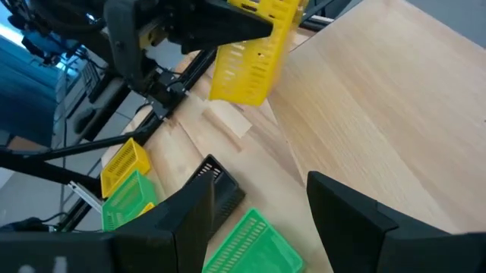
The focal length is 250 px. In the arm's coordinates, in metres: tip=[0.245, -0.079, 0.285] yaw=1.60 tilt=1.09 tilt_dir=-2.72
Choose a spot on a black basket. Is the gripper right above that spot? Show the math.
Black basket: at (209, 164)
Going straight down, the gripper lands at: (355, 239)
Error right in the picture ≈ -0.263 m
Error up in the picture ≈ 0.194 m
Picture right, in the arm's axes = (cos(yaw), sin(yaw)) = (cos(1.60), sin(1.60)) = (-0.029, 1.000)
Picture up, in the arm's axes = (-sin(yaw), cos(yaw)) = (-1.000, -0.029)
Move = error right × picture right + error up × picture up = -0.263 × (-0.029, 1.000) + 0.194 × (-1.000, -0.029) = (-0.186, -0.269) m
New position = tip + move = (0.245, -0.079) + (-0.186, -0.269) = (0.059, -0.348) m
Length of the move = √((-0.186)² + (-0.269)²) = 0.327 m
Lined up (within 0.02 m)? 0.327 ≥ 0.02, so no
